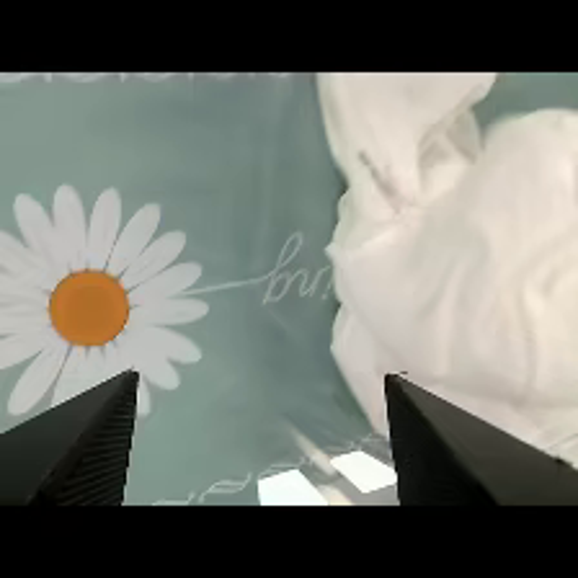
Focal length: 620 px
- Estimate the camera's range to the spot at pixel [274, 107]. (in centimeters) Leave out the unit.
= 33.8
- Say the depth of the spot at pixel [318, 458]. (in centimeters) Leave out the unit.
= 37.0
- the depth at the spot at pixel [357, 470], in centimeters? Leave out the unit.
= 38.5
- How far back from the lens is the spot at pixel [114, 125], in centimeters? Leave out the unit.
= 30.0
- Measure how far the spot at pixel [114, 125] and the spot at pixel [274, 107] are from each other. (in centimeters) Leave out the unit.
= 8.9
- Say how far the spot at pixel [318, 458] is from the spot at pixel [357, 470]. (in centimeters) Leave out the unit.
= 3.1
